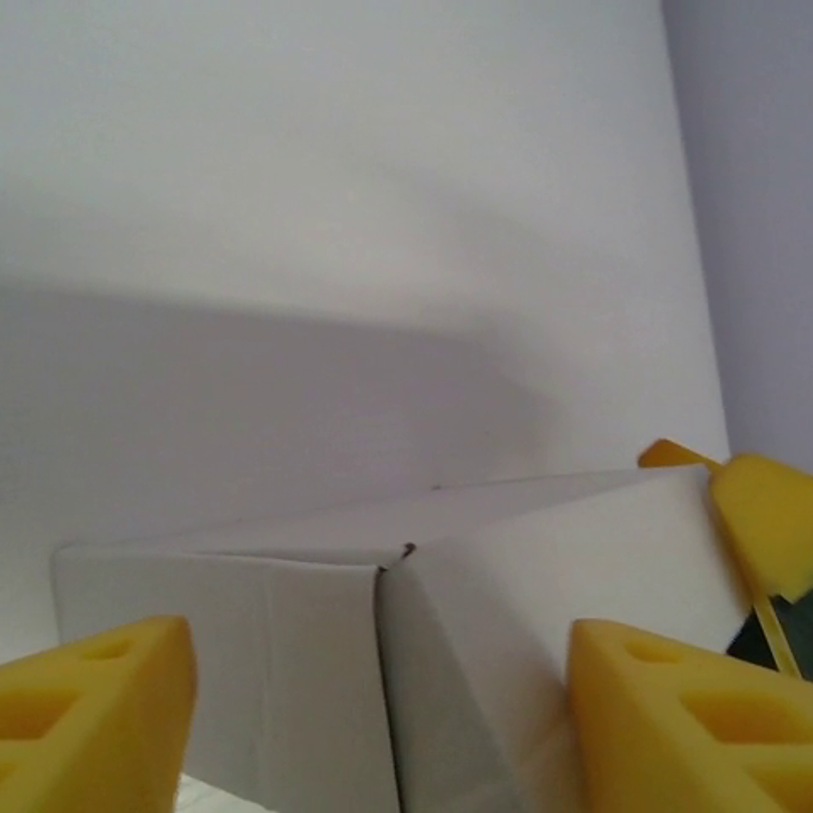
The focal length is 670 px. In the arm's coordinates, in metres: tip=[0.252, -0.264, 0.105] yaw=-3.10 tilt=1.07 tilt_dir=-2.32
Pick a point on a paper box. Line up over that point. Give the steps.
Paper box: at (380, 644)
Spot straight below the gripper: (390, 652)
Gap right in the picture ~ -0.008 m
Gap up in the picture ~ 0.002 m
Picture right, in the arm's axes = (cos(yaw), sin(yaw)) = (cos(-3.10), sin(-3.10)) = (-0.999, -0.042)
Picture up, in the arm's axes = (-sin(yaw), cos(yaw)) = (0.042, -0.999)
Move = gap right * picture right + gap up * picture up = -0.008 * (-0.999, -0.042) + 0.002 * (0.042, -0.999) = (0.008, -0.002) m
Target = tip + move = (0.252, -0.264) + (0.008, -0.002) = (0.260, -0.266) m
Length of the move = sqrt(0.008**2 + (-0.002)**2) = 0.008 m
Lined up before moving (within 0.02 m)? 0.008 < 0.02, so yes
